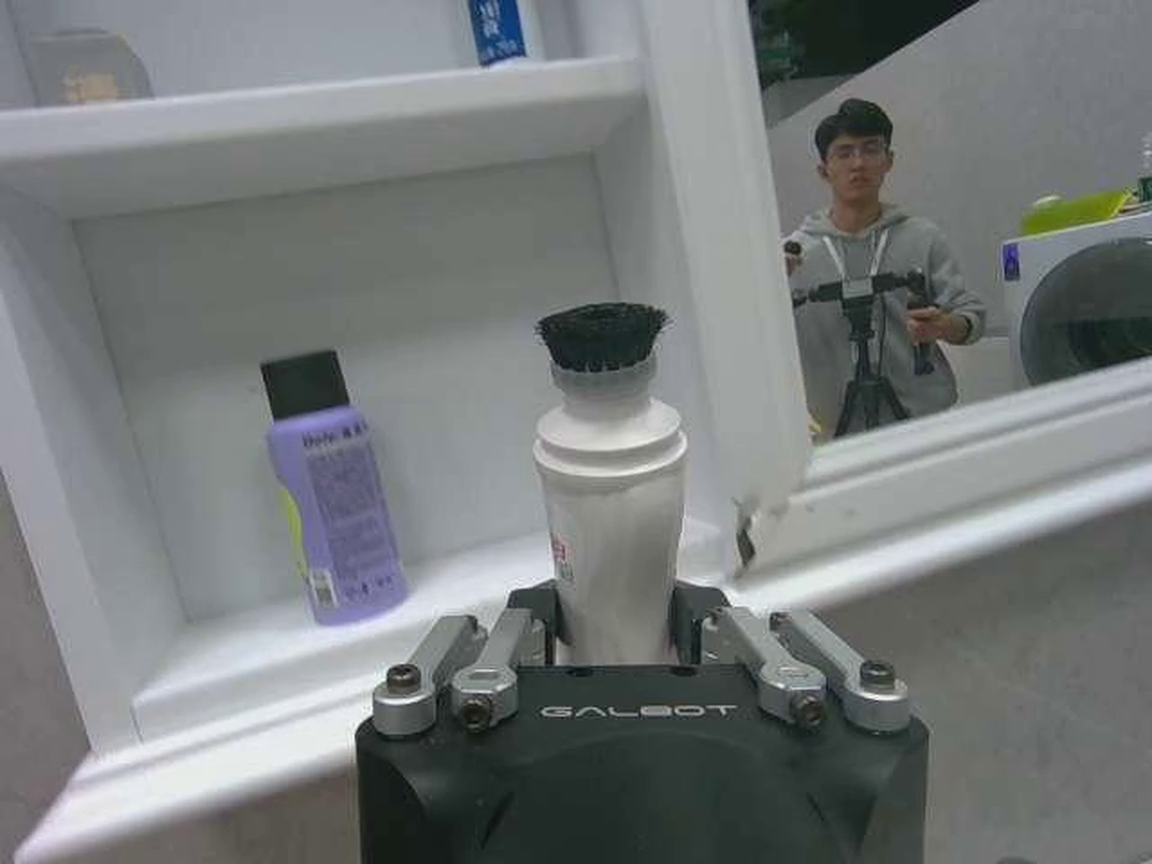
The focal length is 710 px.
What's the purple shampoo bottle's width?
A) 1.6 centimeters
B) 2.5 centimeters
C) 3.8 centimeters
D) 6.0 centimeters

C

Measure longest side of the purple shampoo bottle.
A) 16.9 centimeters
B) 8.6 centimeters
C) 12.0 centimeters

C

Work out how far the purple shampoo bottle is from the camera's viewpoint.
A) 30.4 centimeters
B) 14.6 centimeters

A

